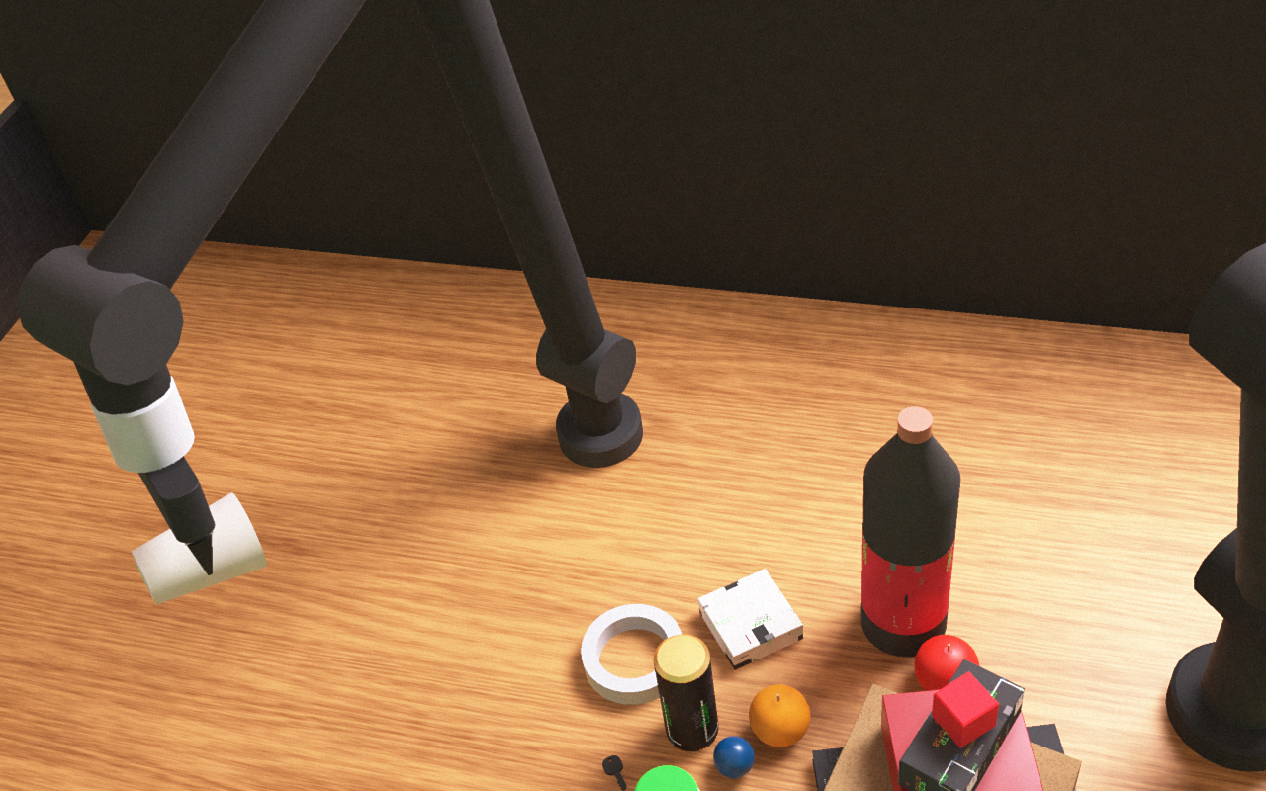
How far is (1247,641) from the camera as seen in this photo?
45.50 inches

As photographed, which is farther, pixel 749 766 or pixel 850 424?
pixel 850 424

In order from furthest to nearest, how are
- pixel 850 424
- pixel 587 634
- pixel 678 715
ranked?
pixel 850 424, pixel 587 634, pixel 678 715

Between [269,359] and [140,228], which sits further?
[269,359]

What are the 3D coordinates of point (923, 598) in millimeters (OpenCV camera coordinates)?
(282, 197, 1311)

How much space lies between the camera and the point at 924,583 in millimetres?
1293

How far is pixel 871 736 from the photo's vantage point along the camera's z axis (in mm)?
1239

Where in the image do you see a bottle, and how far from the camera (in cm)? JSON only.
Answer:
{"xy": [908, 537], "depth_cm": 124.2}

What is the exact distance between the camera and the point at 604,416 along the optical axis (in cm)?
157.5

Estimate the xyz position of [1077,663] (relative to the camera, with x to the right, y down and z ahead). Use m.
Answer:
(0.446, 0.269, 1.355)

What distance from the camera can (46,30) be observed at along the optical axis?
1783 mm

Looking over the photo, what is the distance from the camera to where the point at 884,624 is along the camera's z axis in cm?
135.4

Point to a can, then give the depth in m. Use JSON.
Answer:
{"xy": [686, 692], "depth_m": 1.252}

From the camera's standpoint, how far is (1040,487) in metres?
1.514

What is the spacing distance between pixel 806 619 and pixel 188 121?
0.802 m

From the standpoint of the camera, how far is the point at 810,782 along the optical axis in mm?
1298

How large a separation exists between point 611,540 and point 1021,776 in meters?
0.549

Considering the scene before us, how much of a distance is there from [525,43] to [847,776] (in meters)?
0.909

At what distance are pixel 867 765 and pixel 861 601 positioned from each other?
20.6 centimetres
